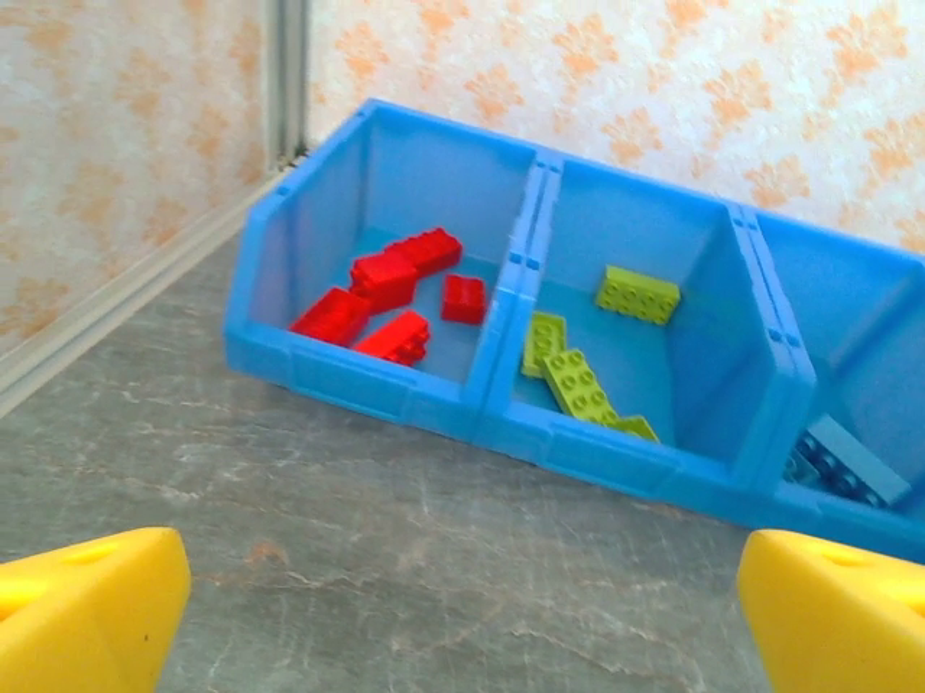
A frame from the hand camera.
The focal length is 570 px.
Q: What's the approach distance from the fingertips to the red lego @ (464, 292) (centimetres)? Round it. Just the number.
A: 35
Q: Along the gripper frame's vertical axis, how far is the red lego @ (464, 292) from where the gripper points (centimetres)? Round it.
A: down 8
